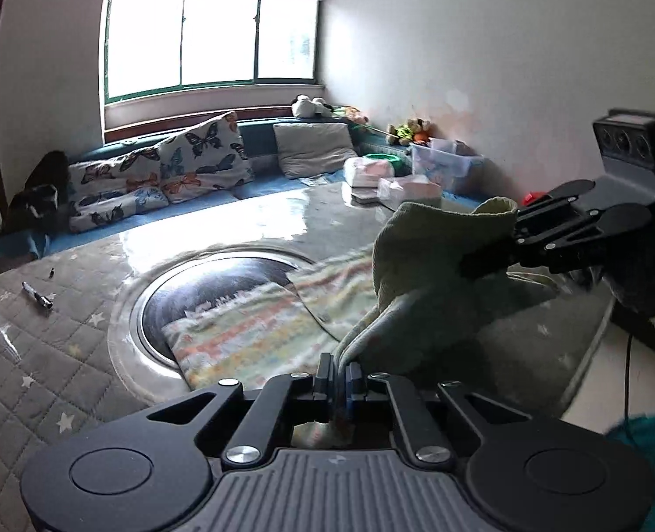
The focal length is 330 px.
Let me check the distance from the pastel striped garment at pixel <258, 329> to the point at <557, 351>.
35.6 centimeters

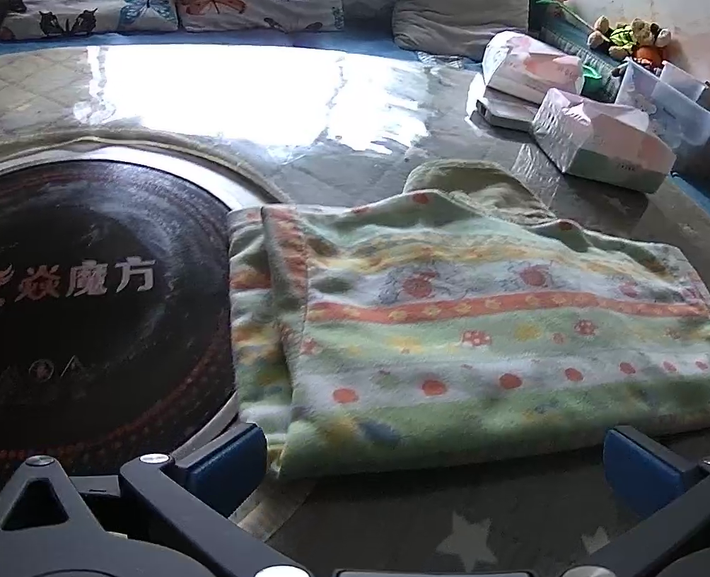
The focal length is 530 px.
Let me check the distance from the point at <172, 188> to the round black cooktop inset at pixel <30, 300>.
11.4 centimeters

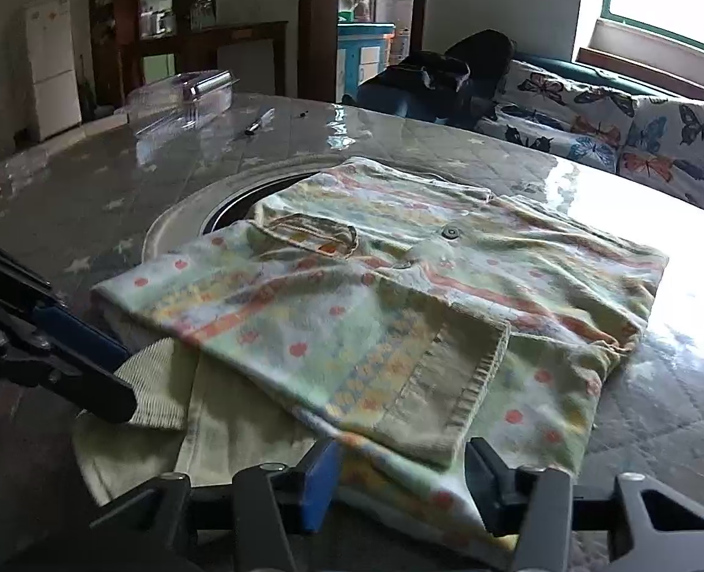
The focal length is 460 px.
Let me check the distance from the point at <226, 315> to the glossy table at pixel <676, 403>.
26.2 centimeters

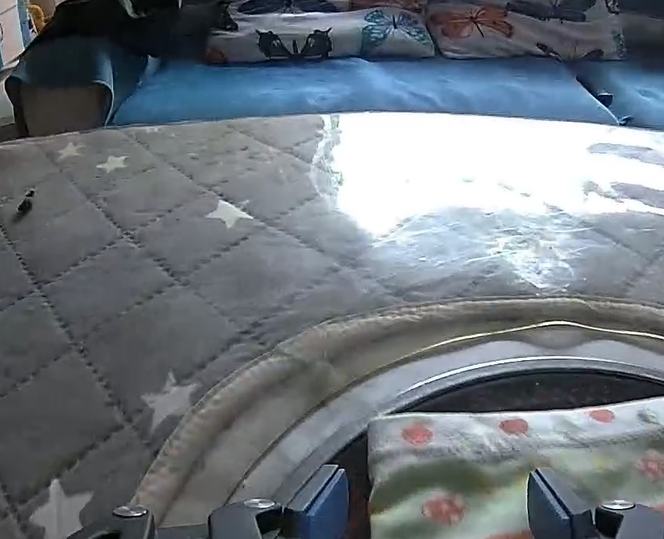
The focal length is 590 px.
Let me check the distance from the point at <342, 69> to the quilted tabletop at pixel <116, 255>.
117.3 centimeters

